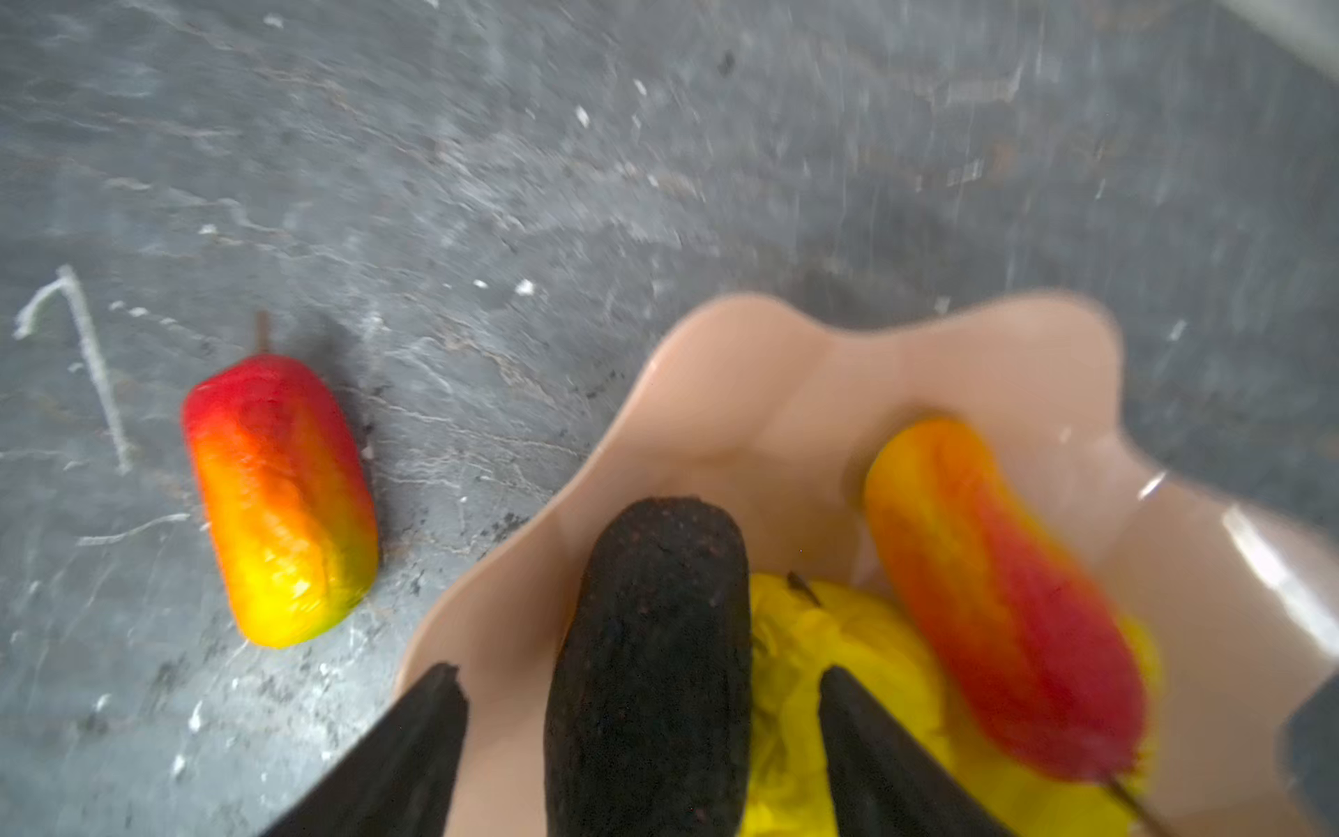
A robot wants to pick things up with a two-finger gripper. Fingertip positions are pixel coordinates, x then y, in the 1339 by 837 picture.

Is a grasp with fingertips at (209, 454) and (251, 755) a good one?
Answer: No

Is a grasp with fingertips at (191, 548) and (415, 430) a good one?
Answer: Yes

